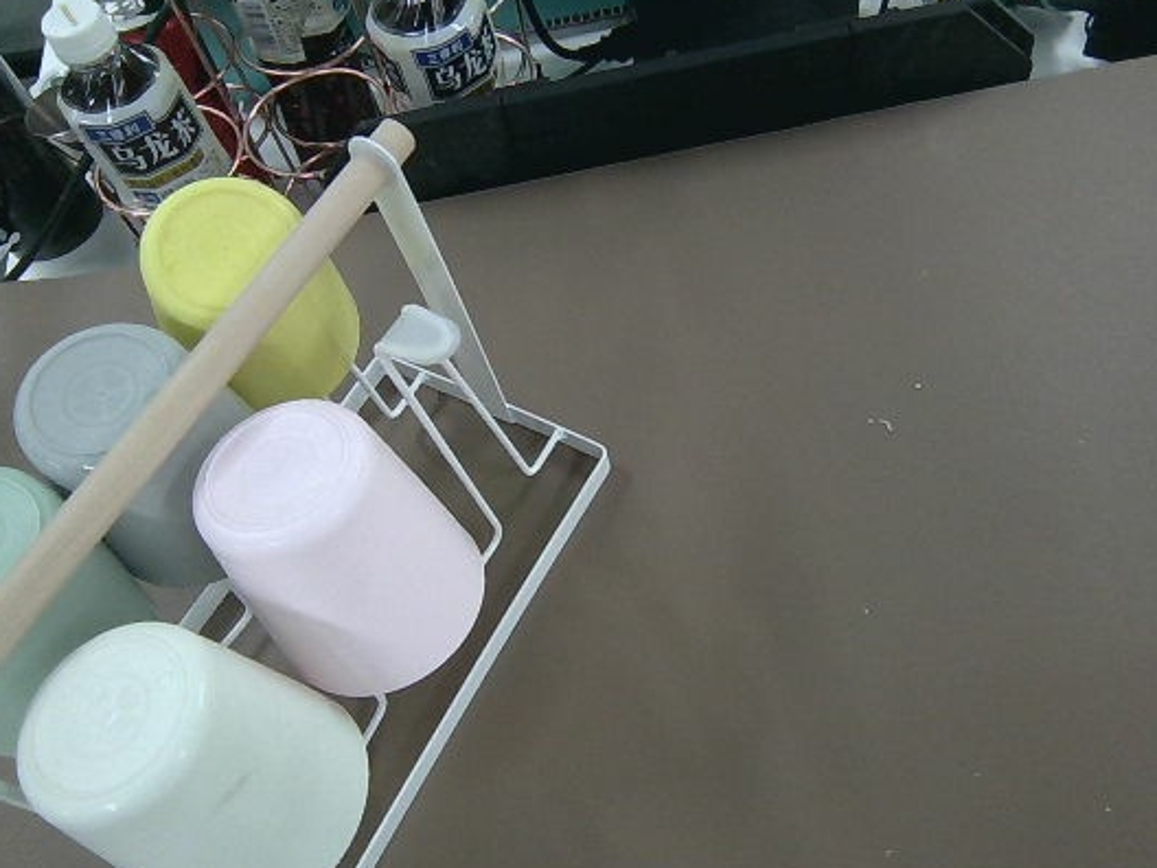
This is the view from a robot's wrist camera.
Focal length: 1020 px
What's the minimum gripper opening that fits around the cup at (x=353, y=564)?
Around 6 centimetres, I'd say.
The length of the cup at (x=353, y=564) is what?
around 10 centimetres
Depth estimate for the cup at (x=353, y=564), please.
I'd estimate 30 centimetres.
